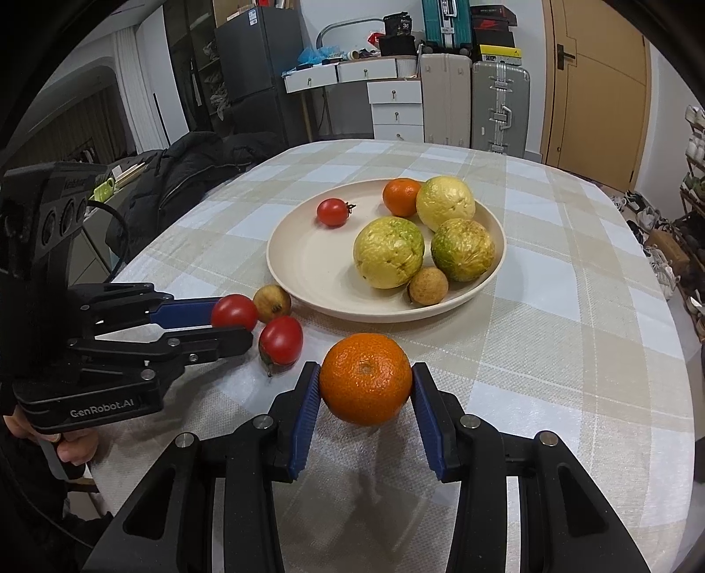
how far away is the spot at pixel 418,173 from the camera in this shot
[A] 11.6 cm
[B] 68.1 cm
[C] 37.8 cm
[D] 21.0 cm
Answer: C
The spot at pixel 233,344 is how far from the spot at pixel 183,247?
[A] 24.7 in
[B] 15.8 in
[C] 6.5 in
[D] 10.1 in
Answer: D
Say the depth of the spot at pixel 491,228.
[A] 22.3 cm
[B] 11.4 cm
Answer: A
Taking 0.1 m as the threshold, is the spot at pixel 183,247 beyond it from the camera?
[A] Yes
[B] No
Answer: A
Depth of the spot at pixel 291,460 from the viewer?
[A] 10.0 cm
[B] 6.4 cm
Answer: B
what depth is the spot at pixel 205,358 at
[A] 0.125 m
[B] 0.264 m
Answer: A
